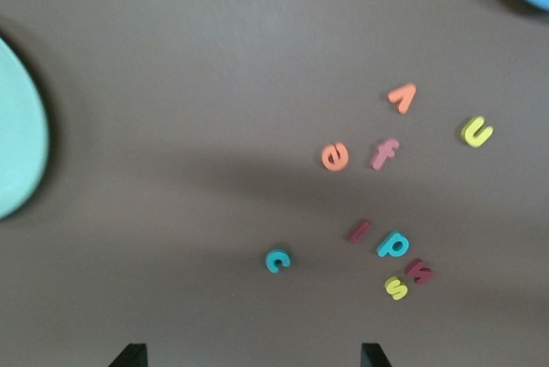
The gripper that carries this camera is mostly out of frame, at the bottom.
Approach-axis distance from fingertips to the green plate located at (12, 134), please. 6.8 inches
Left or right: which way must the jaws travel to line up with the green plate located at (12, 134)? left
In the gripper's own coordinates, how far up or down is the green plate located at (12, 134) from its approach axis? up by 4.7 inches
